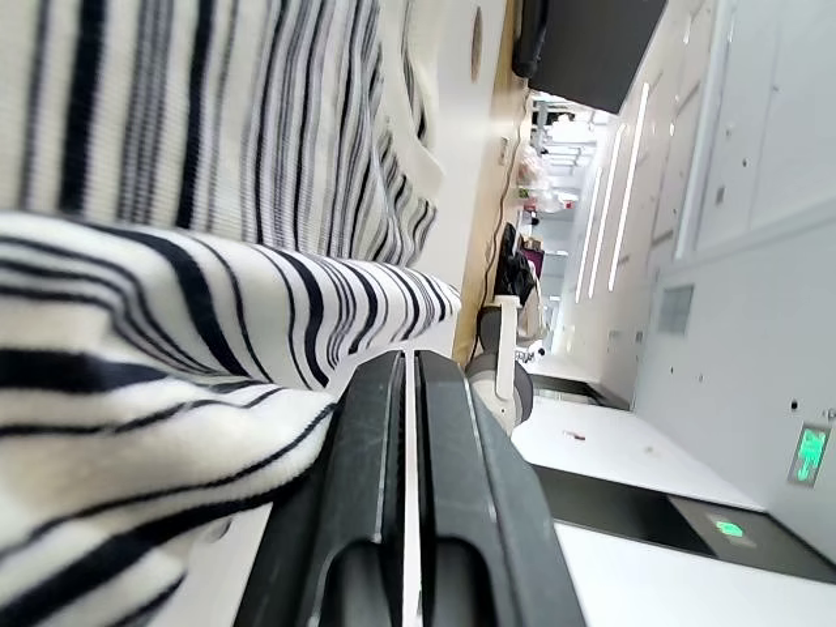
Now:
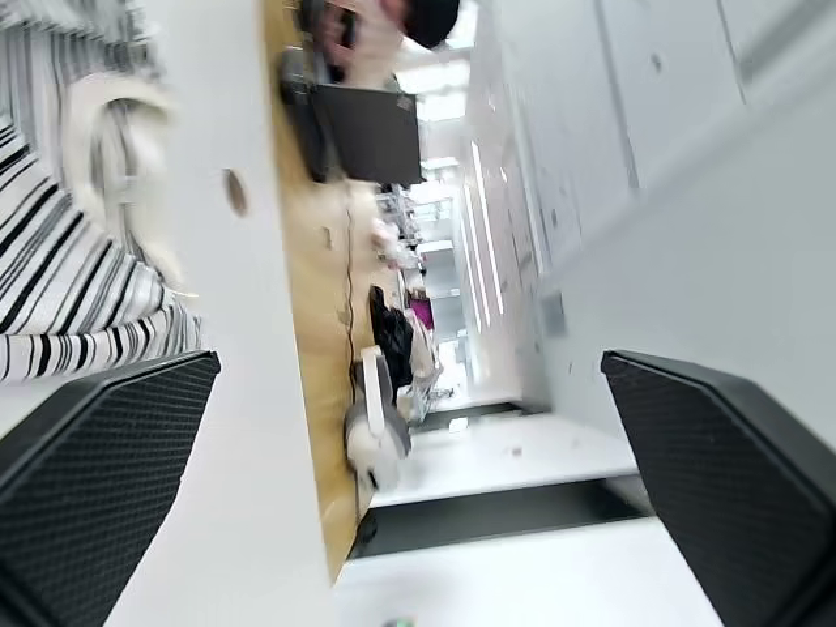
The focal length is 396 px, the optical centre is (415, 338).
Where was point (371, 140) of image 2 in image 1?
[579, 39]
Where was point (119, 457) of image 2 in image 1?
on the gripper
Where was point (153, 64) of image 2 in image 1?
out of view
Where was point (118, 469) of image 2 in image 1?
on the gripper
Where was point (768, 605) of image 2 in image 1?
on the gripper
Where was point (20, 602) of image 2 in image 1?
on the gripper
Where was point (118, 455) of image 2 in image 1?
on the gripper
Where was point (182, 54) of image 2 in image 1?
out of view
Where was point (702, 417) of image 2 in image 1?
on the gripper
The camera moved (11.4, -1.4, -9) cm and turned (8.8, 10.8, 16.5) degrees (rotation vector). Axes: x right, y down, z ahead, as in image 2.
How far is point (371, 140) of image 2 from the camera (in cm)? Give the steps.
Same point in image 1: (579, 39)
Lens distortion: small
Corrected for the turn = (579, 39) rotated by (-8.8, -10.8, -16.5) degrees = (417, 114)
Shift in x = 417 − 371 = 46 px
Pixels from centre = 417 − 415 = 2 px
Depth = (focal length × move right − pixels from centre × move ahead) / shift = (396 × 11.4 − 2 × (-9)) / 46 = (4514.4 − (-18)) / 46 = 4532.4 / 46 = 98.5 cm
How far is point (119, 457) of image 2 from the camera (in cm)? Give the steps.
Same point in image 1: it moves with the camera, so can't triangulate
Estimated depth ≈ 6.9 cm
